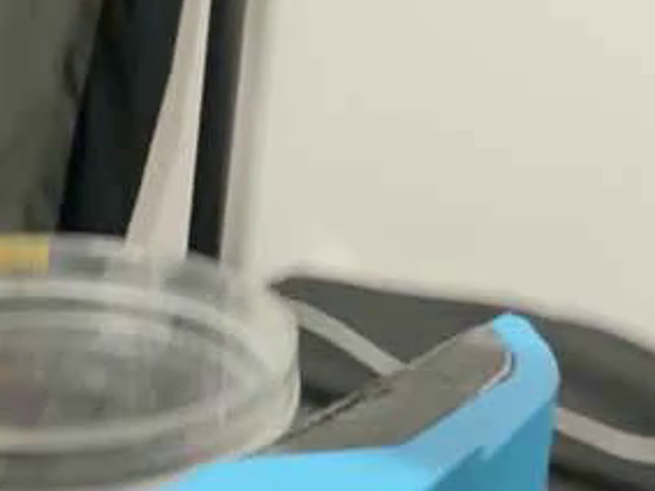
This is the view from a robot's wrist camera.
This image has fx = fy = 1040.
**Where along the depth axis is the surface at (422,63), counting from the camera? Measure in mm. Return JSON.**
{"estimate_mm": 934}

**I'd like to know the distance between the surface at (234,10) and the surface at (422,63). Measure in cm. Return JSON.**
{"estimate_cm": 19.9}

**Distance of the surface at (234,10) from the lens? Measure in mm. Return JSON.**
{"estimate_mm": 1006}

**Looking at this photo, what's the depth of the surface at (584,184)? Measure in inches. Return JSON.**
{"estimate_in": 34.5}

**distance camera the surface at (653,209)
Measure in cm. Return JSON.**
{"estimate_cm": 85.3}

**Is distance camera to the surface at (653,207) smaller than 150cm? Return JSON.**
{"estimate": true}

